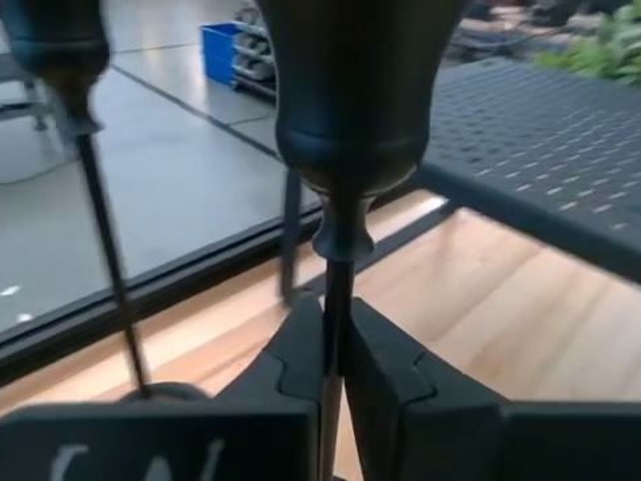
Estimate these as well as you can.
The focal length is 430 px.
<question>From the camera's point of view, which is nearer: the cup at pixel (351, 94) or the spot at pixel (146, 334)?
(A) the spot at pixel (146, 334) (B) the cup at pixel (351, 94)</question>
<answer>B</answer>
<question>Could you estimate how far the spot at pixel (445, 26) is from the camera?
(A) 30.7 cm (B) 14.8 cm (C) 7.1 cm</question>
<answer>C</answer>
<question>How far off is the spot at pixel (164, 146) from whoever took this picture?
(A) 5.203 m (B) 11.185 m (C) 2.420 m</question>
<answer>C</answer>
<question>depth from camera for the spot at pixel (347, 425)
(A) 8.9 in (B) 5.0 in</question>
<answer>A</answer>
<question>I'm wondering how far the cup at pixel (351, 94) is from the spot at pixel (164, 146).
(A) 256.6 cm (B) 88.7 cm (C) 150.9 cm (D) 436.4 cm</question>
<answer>A</answer>
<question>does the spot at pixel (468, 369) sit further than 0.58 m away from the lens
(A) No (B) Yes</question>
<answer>A</answer>
